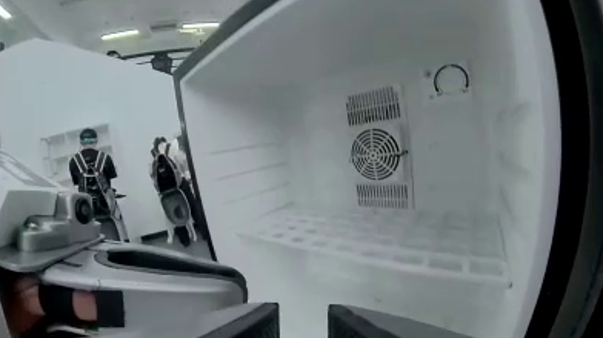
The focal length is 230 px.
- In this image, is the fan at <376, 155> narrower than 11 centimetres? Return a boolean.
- true
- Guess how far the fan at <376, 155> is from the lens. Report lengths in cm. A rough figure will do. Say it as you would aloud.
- thirty-four centimetres
